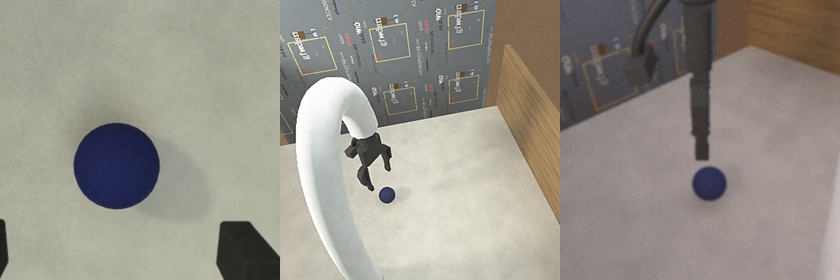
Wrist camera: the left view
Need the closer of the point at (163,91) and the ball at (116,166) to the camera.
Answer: The ball at (116,166)
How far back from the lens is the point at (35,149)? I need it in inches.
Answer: 9 in
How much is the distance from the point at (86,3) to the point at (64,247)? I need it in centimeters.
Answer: 18 cm
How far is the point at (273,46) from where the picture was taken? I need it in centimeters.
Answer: 22 cm
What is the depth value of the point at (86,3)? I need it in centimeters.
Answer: 20 cm
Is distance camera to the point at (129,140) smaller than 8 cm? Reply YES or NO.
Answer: NO
